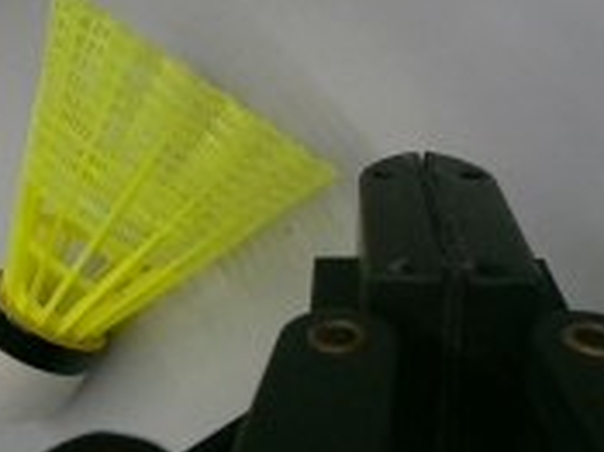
**Question:** How far do you reckon the shuttlecock at <115, 201> is from pixel <433, 119>?
**Answer:** 7.7 cm

**Question:** Along the viewing direction, how far away is pixel <446, 250>?
**Answer:** 8.1 cm

**Question:** Could you check if pixel <18, 246> is closer to the camera than 11 cm? Write 1 for yes and 0 for no.
**Answer:** 0

**Question:** Need depth of pixel <381, 339> from the camera.
**Answer:** 7.1 cm

**Question:** In this picture, how far from the camera is pixel <415, 70>?
**Answer:** 17.7 cm

**Question:** What's the length of the vector from pixel <415, 70> to pixel <560, 25>?
**Answer:** 3.6 cm

**Question:** What's the depth of pixel <371, 60> in this frame?
**Answer:** 18.0 cm

**Question:** the shuttlecock at <115, 201> further from lens than pixel <560, 25>
Write 1 for yes and 0 for no.
**Answer:** 0

